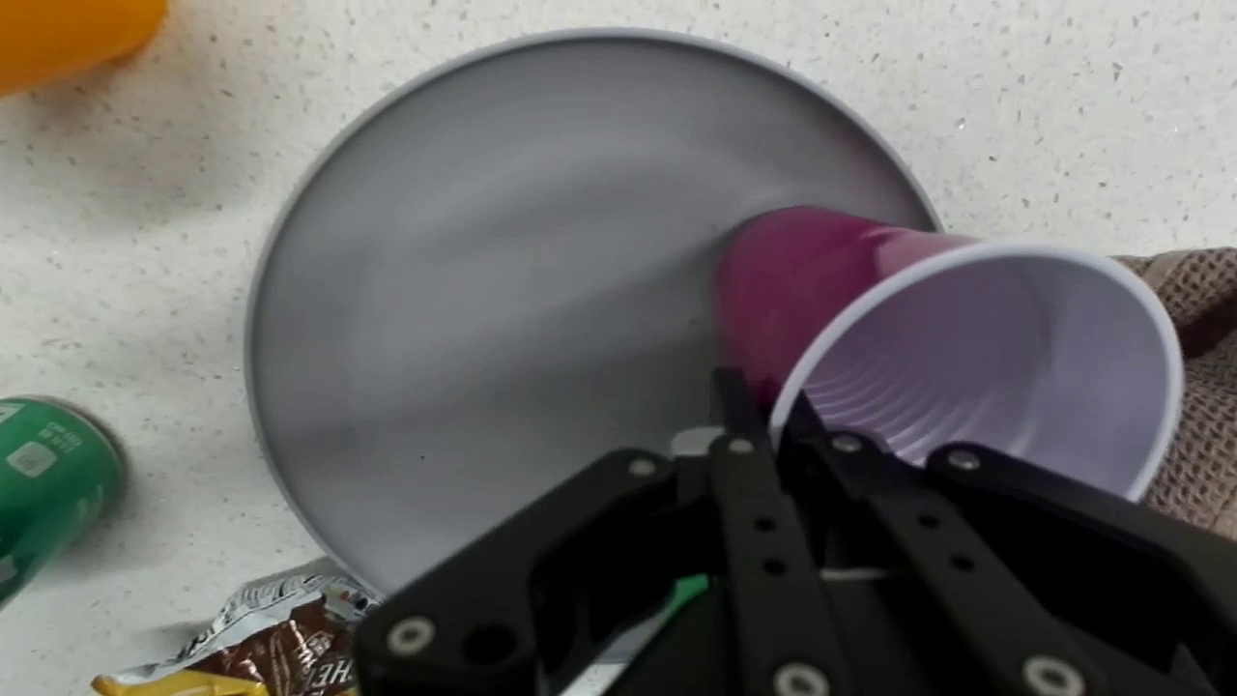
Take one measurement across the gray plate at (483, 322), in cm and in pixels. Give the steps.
True span ≈ 23.4 cm
Edge pixels: (269, 458), (799, 77)
Apparent span = √((799 - 269)² + (458 - 77)²) = 653 px
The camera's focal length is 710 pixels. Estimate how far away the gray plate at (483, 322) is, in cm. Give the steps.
Depth = focal length · true span / apparent span = 710 · 23.4 / 653 = 25.4 cm
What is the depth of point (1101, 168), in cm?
25.1
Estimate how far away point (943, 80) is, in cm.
23.5
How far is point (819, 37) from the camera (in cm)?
22.8
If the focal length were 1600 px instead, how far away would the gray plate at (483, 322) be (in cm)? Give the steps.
Depth = focal length · true span / apparent span = 1600 · 23.4 / 653 = 57.3 cm
